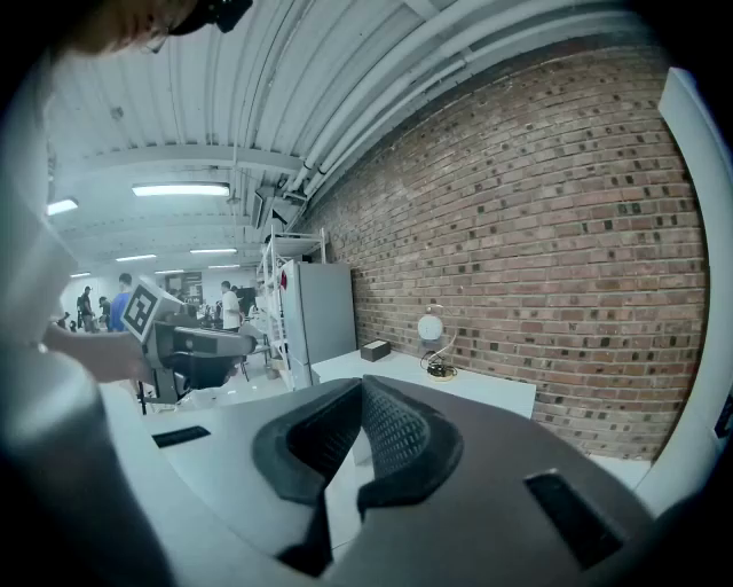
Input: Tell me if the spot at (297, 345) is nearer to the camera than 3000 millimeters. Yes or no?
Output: Yes.
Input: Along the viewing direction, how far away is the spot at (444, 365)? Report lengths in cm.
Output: About 90.5 centimeters.
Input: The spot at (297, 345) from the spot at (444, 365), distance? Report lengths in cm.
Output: About 116.7 centimeters.
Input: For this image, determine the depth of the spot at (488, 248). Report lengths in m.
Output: About 0.759 meters.
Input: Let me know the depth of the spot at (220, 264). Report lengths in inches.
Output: About 155.6 inches.
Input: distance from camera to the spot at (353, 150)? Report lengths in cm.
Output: About 129.2 centimeters.
